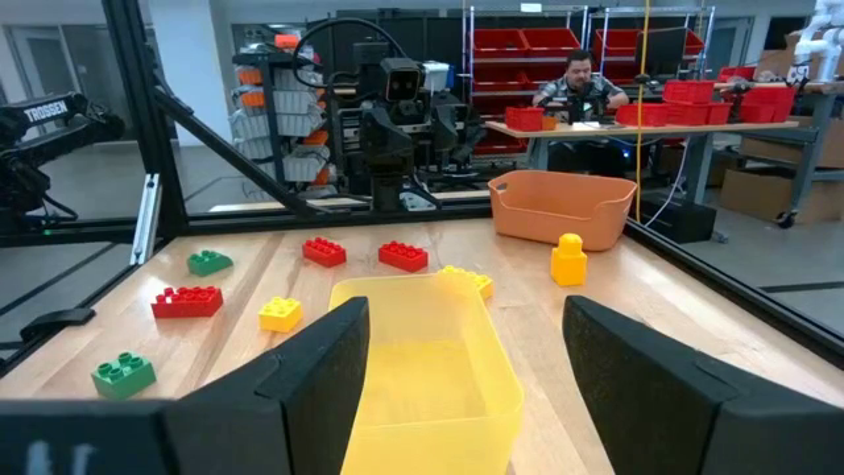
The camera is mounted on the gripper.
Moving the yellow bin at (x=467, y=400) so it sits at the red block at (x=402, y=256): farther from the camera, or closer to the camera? farther
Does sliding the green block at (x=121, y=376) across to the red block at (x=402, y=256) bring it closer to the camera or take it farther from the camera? farther
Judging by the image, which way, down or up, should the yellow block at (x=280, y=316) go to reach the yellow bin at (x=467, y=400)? down
